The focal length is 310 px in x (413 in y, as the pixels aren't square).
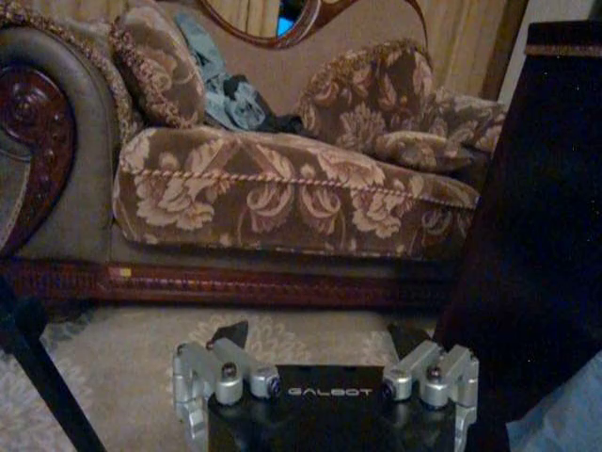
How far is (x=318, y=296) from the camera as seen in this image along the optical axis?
1.11 meters

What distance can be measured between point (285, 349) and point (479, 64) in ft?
10.04

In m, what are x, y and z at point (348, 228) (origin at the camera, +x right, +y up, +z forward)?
(0.138, 0.004, 0.962)

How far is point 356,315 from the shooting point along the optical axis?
120.5cm

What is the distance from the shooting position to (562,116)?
0.59 m

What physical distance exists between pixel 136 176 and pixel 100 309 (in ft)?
1.35

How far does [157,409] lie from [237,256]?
0.38 meters

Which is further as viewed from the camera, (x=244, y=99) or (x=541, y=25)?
(x=244, y=99)

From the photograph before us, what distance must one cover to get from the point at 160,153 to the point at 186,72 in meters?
0.25

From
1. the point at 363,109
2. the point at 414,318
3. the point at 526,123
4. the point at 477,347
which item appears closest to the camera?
the point at 526,123

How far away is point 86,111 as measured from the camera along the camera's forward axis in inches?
29.14

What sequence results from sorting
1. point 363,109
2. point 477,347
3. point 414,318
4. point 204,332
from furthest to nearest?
point 363,109, point 414,318, point 204,332, point 477,347

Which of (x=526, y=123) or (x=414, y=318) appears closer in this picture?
(x=526, y=123)

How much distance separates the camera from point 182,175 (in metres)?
0.79

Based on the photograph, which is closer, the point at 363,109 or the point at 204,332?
the point at 204,332

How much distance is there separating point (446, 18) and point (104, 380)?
316.0 cm

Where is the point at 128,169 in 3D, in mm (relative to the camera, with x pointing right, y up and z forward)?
(-439, 114, 759)

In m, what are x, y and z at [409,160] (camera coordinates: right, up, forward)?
(0.425, 0.210, 1.234)

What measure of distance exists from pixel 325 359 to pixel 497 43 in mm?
3148

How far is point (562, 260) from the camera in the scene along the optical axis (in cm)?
59.0

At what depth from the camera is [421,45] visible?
5.581 ft

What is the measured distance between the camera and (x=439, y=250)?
1112mm

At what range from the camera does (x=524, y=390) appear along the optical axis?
630mm
